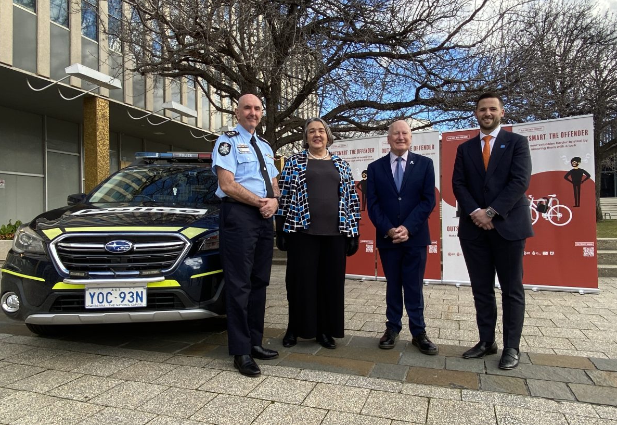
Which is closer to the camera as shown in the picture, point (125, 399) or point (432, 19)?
point (125, 399)

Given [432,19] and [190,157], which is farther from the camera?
[432,19]

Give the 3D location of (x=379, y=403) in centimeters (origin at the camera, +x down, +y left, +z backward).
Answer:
(116, -43, -256)

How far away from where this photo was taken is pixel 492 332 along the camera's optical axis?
3.39 m

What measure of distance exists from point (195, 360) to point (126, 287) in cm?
78

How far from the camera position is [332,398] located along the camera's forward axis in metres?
2.64

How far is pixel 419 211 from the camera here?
3.56 metres

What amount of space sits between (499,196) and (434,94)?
6.05 meters

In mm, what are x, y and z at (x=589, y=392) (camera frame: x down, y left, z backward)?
(1156, -1808, -2707)

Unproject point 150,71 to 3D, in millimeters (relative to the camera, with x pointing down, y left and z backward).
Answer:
(-2942, 3301, -8832)

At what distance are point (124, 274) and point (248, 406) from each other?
140 centimetres

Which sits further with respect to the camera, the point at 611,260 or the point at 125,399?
the point at 611,260

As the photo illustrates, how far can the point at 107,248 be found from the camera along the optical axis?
3193mm

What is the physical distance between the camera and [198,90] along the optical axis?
59.5 ft

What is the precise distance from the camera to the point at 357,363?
3267 mm

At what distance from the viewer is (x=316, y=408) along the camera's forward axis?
2.51 meters

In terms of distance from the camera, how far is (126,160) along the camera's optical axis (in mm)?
17959

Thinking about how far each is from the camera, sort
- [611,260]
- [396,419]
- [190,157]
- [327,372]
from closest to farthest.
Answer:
[396,419] < [327,372] < [190,157] < [611,260]

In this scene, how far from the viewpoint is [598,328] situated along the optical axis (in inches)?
164

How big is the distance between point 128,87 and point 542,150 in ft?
40.0

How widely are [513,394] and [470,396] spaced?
0.29 m

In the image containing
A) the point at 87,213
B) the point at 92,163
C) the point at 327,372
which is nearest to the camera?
the point at 327,372

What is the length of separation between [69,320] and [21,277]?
1.82 ft
